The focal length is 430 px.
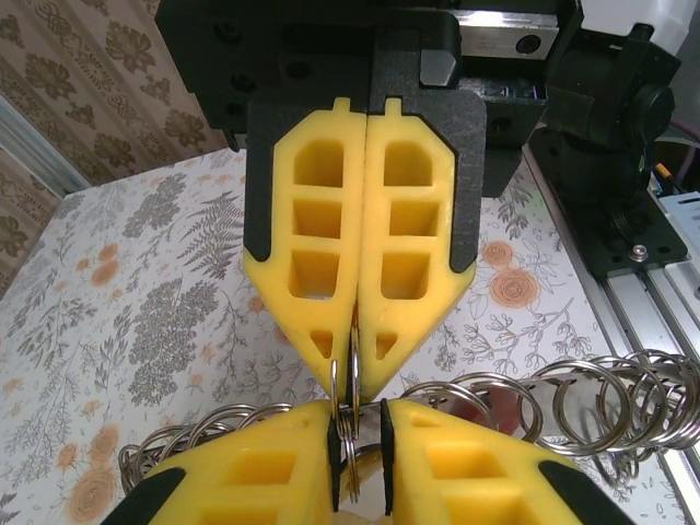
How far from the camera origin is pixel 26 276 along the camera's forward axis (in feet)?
1.979

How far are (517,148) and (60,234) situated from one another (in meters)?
0.717

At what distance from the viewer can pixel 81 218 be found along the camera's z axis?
660 mm

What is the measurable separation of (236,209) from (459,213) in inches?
19.55

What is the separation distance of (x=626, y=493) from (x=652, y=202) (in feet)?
0.782

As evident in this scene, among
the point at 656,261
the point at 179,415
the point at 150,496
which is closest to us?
the point at 150,496

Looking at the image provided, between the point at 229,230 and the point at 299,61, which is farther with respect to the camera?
the point at 229,230

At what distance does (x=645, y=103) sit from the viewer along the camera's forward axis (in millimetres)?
284

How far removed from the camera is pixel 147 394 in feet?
1.343

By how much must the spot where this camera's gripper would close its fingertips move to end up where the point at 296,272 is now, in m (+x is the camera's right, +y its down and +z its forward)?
(-0.015, -0.032, 0.003)

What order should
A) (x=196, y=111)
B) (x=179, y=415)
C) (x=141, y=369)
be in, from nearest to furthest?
(x=179, y=415) → (x=141, y=369) → (x=196, y=111)

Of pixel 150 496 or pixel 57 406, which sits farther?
pixel 57 406

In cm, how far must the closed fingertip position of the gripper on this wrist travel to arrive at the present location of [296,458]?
2.9

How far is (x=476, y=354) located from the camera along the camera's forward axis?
1.105 ft

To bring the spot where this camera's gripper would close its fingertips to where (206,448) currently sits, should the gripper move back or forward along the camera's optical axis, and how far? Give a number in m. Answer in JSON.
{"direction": "back", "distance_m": 0.025}

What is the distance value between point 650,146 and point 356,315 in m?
0.359

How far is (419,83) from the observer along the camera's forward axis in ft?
0.305

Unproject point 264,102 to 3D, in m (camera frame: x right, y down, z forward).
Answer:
(-0.019, -0.035, 0.092)

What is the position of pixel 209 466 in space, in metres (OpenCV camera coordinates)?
(-0.022, 0.031, 0.064)

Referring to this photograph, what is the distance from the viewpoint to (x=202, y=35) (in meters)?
0.100

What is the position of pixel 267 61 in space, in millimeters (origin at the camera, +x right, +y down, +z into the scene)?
(-22, -51, 106)

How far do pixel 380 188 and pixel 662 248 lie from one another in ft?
1.136

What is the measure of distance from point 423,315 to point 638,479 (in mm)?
262

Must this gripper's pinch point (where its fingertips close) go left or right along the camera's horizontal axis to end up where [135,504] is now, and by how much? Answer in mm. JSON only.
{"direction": "left", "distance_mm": 30}

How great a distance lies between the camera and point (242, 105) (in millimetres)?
122

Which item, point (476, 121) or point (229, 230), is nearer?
point (476, 121)

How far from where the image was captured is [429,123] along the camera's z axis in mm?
92
